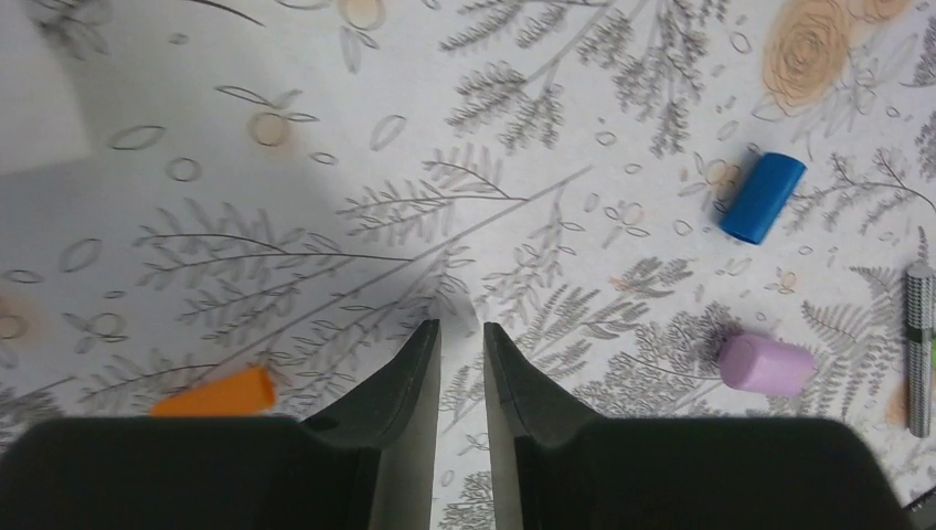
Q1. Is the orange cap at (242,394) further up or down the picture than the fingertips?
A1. In the picture, the orange cap at (242,394) appears further down.

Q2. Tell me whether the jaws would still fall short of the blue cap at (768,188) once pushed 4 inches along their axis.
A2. no

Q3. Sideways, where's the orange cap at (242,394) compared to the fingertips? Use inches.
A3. 2.4 inches to the left.

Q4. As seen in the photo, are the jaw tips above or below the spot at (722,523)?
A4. The jaw tips appear above the spot at (722,523) in the photo.

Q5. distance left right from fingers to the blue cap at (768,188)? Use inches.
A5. 4.2 inches to the right or so.

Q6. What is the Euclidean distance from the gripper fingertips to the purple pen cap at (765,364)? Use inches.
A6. Approximately 5.0 inches.

